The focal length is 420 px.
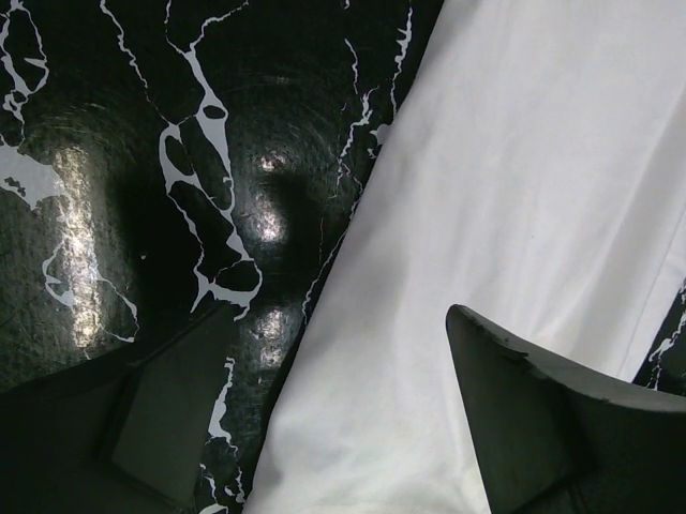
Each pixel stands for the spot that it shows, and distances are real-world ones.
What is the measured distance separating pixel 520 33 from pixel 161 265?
0.17m

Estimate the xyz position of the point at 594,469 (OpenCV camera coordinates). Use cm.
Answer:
(3.8, 3.2, 6.2)

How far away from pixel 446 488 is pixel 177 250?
0.18 m

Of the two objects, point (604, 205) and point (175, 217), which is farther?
point (604, 205)

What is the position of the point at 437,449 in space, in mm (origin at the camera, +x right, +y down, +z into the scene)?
(48, 96, 213)

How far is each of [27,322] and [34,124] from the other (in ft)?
0.22

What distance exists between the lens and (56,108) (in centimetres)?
13.0

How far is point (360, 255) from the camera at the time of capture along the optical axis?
0.18 meters

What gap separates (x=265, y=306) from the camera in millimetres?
171

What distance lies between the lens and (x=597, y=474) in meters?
0.06

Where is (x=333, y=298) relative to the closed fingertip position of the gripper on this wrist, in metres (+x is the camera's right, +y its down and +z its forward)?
(-0.002, -0.004, 0.022)

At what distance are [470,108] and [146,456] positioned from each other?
0.549 feet

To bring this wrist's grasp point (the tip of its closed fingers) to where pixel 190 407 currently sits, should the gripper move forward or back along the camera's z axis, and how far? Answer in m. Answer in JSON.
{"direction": "back", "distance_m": 0.039}

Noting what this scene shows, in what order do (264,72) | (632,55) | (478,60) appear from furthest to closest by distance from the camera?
1. (632,55)
2. (478,60)
3. (264,72)

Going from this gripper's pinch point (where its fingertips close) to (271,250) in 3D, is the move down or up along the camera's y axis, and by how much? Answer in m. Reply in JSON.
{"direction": "up", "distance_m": 0.024}

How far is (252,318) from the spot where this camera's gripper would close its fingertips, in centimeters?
4.2

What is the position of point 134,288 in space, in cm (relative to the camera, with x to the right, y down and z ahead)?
(-7.7, 1.0, 15.2)

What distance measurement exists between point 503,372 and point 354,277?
86 millimetres

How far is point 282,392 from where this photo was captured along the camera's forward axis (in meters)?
0.18

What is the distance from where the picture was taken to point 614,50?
0.19m

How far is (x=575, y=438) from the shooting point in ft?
0.22

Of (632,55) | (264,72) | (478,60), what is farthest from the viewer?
(632,55)

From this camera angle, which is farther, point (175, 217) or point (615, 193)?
point (615, 193)

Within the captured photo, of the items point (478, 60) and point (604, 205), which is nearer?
point (478, 60)

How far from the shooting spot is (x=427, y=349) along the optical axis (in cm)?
19.5

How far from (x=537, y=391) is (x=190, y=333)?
0.08 metres

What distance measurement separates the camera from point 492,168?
190mm
